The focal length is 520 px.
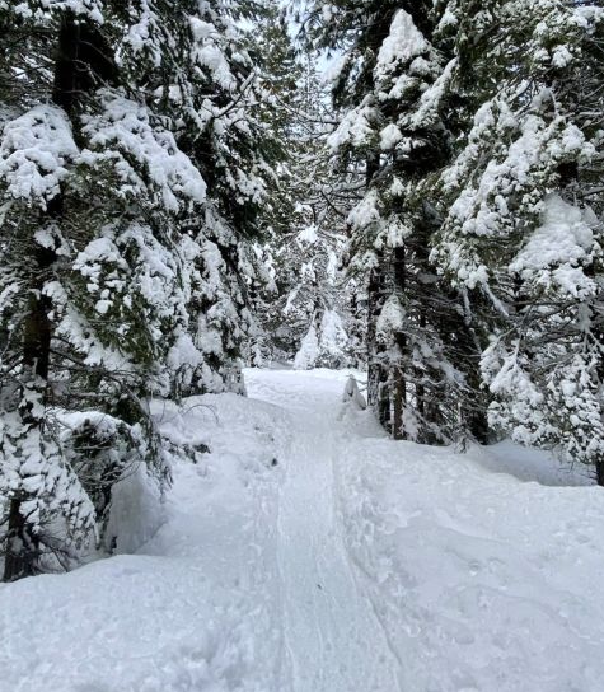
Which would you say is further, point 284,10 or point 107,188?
point 284,10

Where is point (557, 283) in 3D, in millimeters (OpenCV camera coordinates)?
(3126, -784, 6364)

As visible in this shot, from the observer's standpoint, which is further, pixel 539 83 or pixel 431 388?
pixel 431 388

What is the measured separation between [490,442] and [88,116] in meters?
10.8

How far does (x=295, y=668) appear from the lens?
4801mm

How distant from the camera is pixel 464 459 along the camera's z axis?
918 cm

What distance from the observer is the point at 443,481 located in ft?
26.6

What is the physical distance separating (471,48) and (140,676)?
8.59 metres

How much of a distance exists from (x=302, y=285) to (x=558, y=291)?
57.2 ft

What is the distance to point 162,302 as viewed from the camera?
479 cm

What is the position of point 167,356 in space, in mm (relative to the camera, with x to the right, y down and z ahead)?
(-1599, 111, 6253)

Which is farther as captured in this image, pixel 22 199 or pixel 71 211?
pixel 71 211

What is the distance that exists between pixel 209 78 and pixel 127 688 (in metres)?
8.86

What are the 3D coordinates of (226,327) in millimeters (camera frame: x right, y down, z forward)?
(-1699, -447, 11870)

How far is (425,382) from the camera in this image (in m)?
10.4

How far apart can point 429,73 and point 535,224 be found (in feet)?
15.2

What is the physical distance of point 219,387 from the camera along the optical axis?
41.1 ft

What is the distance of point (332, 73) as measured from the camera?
11061mm

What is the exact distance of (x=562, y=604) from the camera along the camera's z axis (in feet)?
16.8

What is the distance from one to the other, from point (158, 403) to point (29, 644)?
7.27 meters

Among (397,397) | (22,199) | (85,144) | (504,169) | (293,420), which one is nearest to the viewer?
(22,199)

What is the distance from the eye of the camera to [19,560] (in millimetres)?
4912

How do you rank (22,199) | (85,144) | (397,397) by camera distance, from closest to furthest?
(22,199), (85,144), (397,397)
